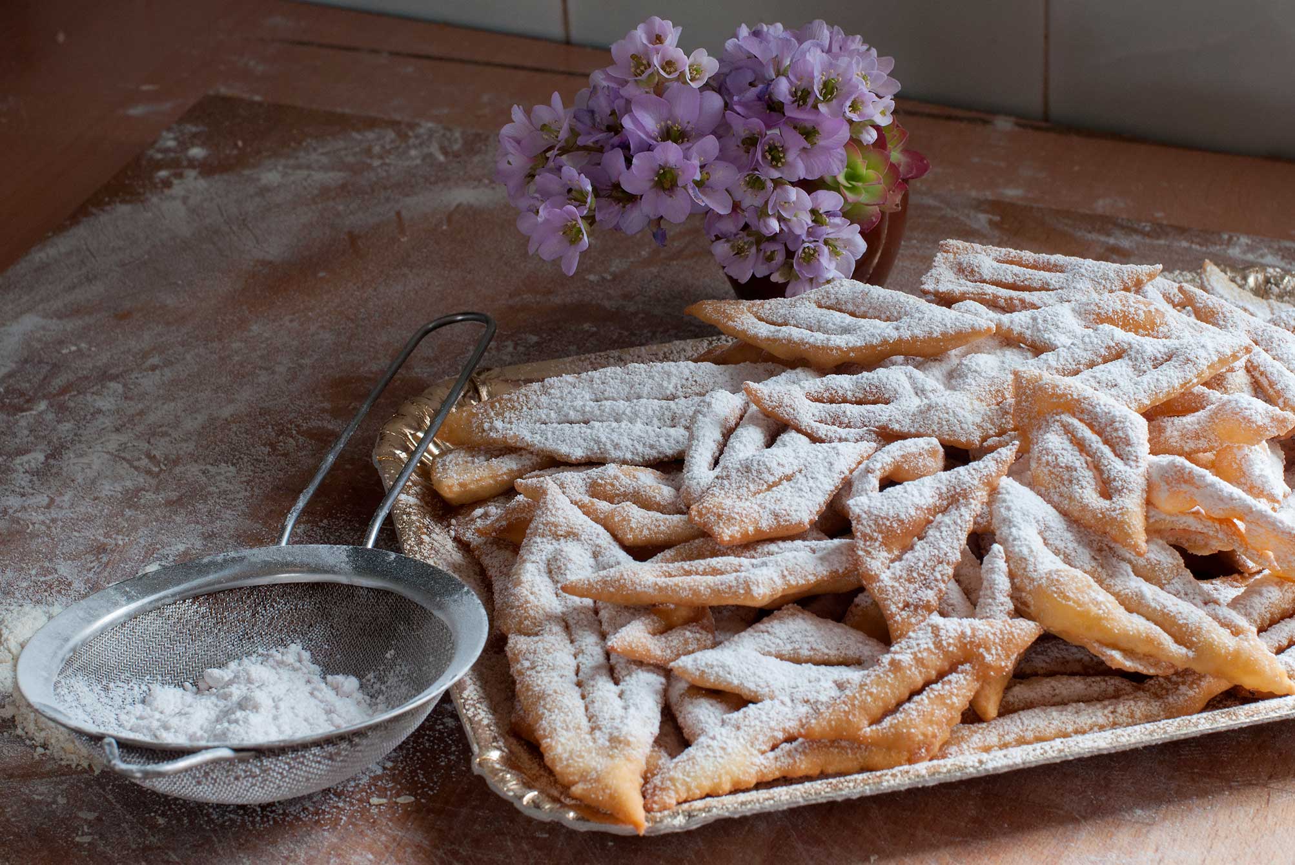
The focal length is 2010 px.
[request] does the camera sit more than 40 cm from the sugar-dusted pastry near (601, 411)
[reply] Yes
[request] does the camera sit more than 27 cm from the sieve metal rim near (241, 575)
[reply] Yes
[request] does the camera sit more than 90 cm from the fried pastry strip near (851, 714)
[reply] No
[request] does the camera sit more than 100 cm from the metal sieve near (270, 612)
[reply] No
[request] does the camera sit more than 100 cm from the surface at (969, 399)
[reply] No
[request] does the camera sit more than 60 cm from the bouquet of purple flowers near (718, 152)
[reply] Yes
